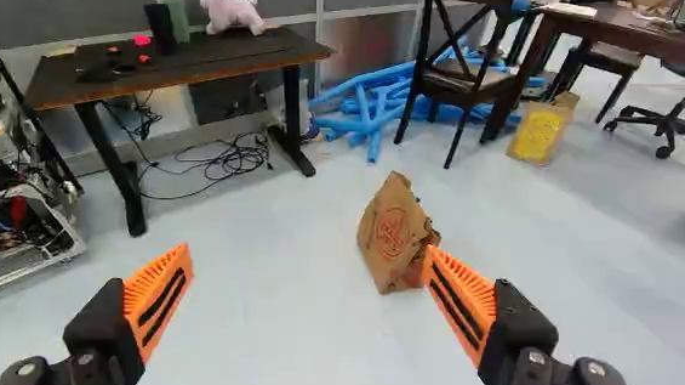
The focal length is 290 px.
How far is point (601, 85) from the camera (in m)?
2.812
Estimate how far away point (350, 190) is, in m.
1.546
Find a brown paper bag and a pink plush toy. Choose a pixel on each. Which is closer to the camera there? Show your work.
Brown paper bag: pixel (395, 233), depth ≈ 109.6 cm
Pink plush toy: pixel (228, 10), depth ≈ 138.2 cm
Depths: 109.6 < 138.2
Closer to the camera: brown paper bag
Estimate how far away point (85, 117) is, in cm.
108.5
